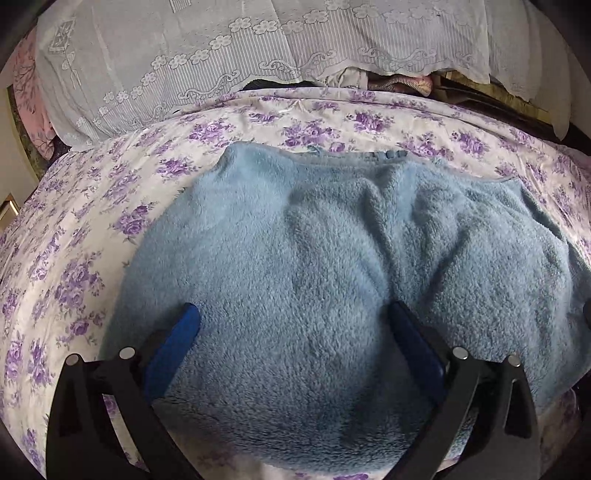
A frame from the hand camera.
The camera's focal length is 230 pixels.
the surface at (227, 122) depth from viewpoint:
12.6 in.
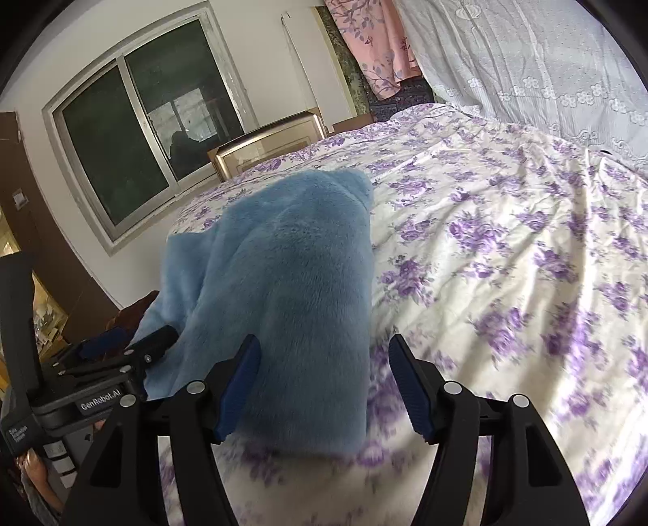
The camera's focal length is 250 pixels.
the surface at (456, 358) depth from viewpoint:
5.6 in.
